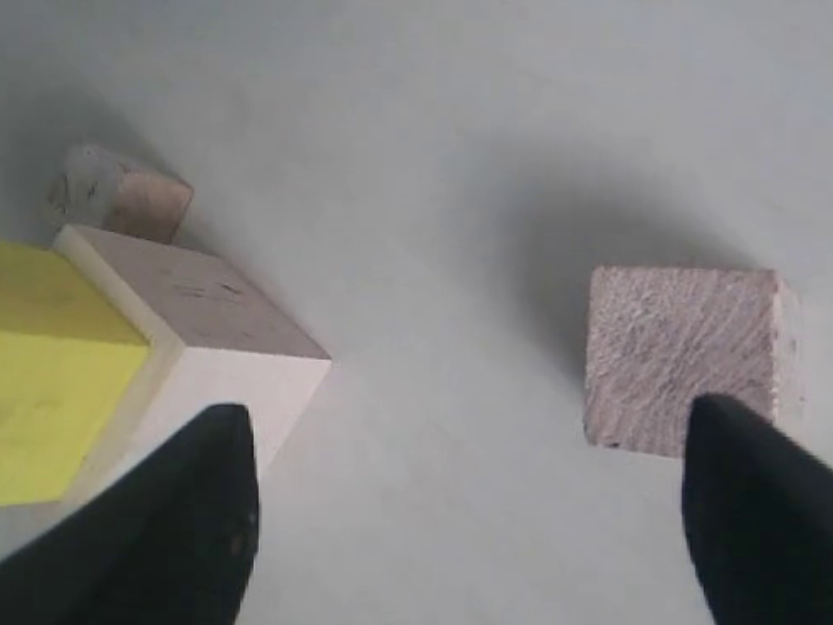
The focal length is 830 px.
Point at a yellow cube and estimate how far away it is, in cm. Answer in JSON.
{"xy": [32, 358], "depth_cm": 23.4}
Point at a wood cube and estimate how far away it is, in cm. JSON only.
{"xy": [677, 336], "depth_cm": 21.9}
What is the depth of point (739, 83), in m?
0.280
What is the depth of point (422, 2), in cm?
35.0
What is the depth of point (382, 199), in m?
0.339
